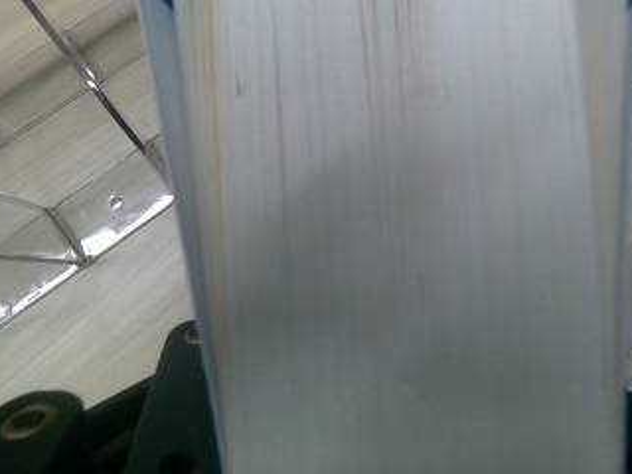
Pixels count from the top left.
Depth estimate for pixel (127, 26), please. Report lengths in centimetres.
30.2 centimetres
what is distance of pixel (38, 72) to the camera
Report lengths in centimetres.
29.0 centimetres
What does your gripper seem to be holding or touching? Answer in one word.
Book
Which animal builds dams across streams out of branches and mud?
The beaver
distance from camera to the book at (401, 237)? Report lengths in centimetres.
5.8 centimetres
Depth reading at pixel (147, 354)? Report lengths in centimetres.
28.5 centimetres
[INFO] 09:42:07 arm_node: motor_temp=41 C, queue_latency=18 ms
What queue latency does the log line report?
18 ms
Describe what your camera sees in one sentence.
The page edges of a thick book fill most of the view, with a clear plastic item on a light wood-grain surface and dark gripper parts at the lower left.
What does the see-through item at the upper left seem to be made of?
Clear plastic
